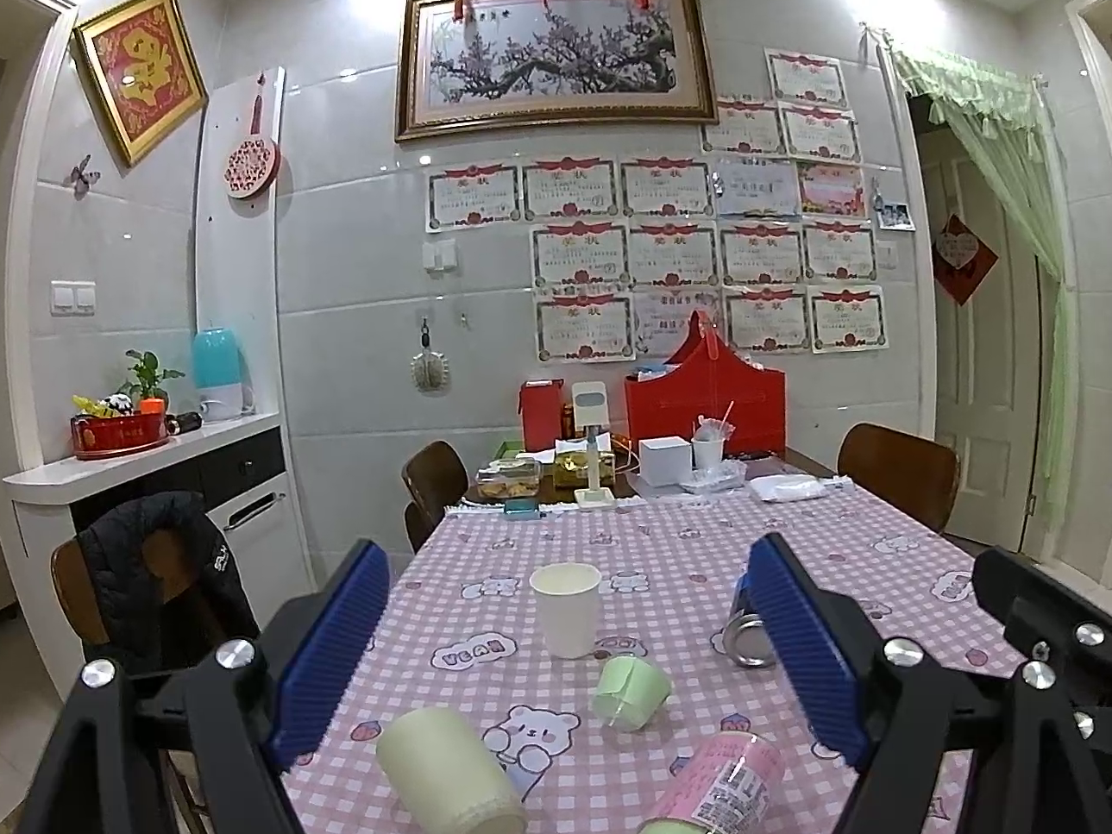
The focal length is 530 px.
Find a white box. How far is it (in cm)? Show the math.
Pixel: (663, 461)
Endpoints: (638, 465), (691, 464)
Span in pixels = √((691 - 638)² + (465 - 464)²) = 53 px
True span ≈ 11.3 cm
Depth = focal length · true span / span in pixels = 530 · 11.3 / 53 = 113.0 cm
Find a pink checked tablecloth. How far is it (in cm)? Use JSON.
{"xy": [649, 542], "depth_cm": 81.8}
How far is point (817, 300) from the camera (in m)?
1.467
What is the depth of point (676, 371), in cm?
129.3
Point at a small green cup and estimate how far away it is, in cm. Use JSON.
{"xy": [631, 690], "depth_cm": 38.4}
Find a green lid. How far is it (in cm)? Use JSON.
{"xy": [692, 818], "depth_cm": 22.7}
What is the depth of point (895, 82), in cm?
134.6
